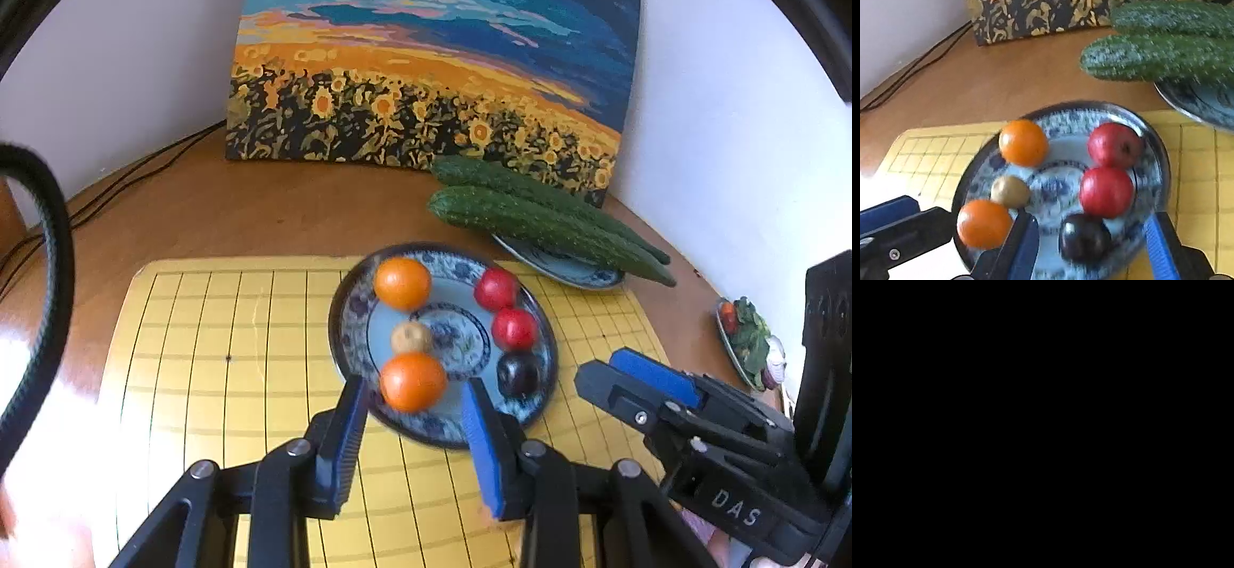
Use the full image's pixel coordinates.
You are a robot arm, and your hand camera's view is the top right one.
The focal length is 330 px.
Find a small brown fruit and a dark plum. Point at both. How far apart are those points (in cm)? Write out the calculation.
Small brown fruit: pixel (1010, 190), depth ~ 19.7 cm
Dark plum: pixel (1084, 237), depth ~ 15.7 cm
Offset in the image plane ~ 5.0 cm
Depth offset = 19.7 - 15.7 = 4.0 cm
Distance = sqrt(offset in the image plane**2 + depth offset**2) = sqrt(5.0**2 + 4.0**2) = 6.4 cm
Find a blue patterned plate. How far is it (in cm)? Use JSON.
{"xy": [1153, 163], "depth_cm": 19.6}
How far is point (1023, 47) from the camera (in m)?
0.38
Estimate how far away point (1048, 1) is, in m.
0.35
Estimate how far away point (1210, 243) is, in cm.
16.3
